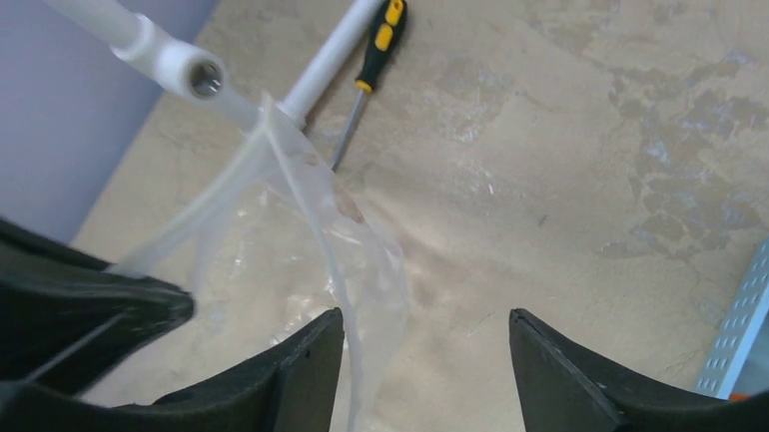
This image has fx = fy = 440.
gripper axis vs the yellow-handled screwdriver @ (378,45): inside 3.4 centimetres? Write 1 for yes and 0 for no.

0

how much further forward from the gripper tips to the yellow-handled screwdriver @ (378,45)

34.8 centimetres

Is the white pipe @ (165,55) on the gripper's right or left side?

left

